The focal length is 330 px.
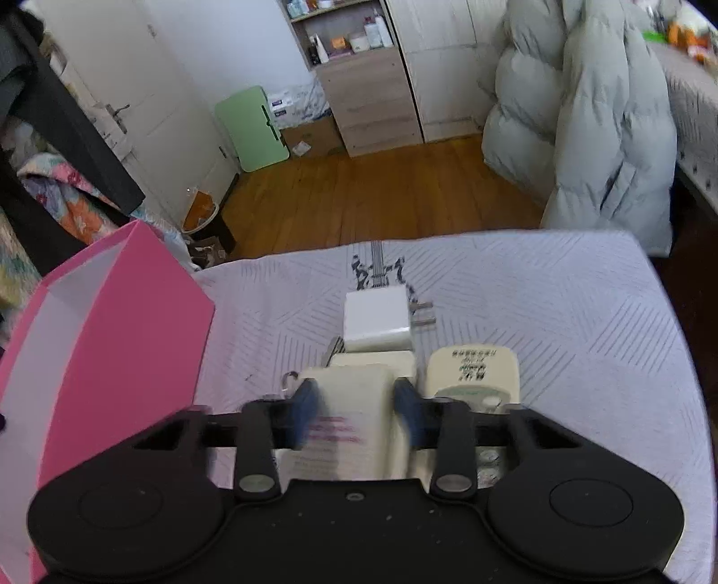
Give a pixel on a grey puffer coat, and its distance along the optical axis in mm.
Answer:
[584,112], 403 mm

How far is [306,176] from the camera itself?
74.94 inches

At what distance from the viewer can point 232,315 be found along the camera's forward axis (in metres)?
0.269

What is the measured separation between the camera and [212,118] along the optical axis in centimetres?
194.0

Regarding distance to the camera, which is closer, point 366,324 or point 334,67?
point 366,324

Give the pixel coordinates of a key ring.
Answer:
(290, 380)

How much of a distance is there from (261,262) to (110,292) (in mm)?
147

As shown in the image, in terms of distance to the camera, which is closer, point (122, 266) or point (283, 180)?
point (122, 266)

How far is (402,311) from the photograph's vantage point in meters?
0.203

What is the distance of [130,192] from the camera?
2.342 feet

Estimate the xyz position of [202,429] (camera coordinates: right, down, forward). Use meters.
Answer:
(-0.040, 0.030, 0.078)

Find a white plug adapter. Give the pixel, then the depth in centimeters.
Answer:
[377,321], 20.3 centimeters

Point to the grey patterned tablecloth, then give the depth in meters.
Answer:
(561, 315), 0.190 meters

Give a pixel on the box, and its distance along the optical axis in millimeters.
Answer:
(126, 324), 176 millimeters

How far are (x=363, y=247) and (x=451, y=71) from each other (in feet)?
5.559

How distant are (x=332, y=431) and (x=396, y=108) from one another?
6.181 ft

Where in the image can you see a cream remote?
[355, 400]

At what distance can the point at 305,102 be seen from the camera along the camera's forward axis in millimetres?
1707

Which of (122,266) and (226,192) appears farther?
(226,192)

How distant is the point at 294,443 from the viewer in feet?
0.311

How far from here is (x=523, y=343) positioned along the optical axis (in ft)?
0.620

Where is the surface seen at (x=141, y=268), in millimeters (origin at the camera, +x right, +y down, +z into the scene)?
(-149, -31, 198)

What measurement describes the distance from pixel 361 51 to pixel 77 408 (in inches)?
74.36
